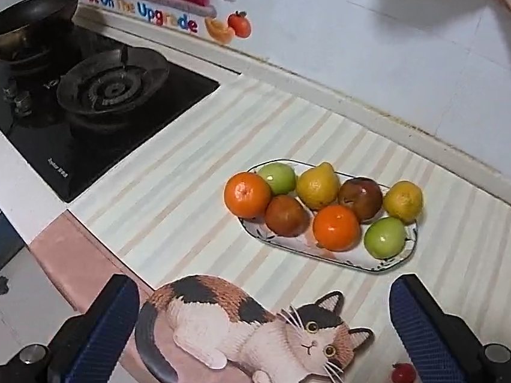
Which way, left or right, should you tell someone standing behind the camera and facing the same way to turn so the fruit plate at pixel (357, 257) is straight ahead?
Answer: right
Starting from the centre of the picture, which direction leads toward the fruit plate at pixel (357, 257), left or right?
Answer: right
